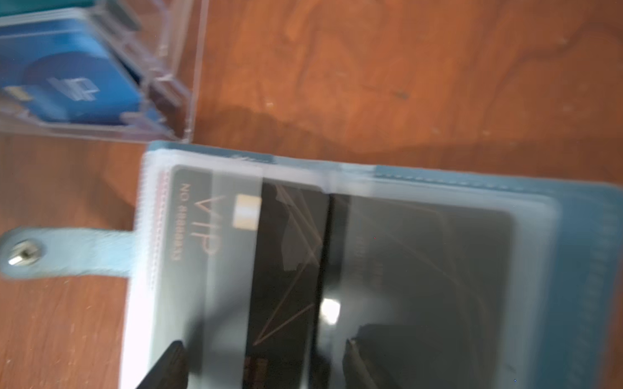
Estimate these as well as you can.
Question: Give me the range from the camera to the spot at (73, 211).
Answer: around 14.2 cm

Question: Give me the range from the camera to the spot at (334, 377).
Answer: around 9.5 cm

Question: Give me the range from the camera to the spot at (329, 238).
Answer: around 9.8 cm

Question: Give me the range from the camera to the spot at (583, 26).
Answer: around 10.5 cm

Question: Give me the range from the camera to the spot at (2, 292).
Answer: around 15.2 cm

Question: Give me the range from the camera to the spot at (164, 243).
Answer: around 9.2 cm

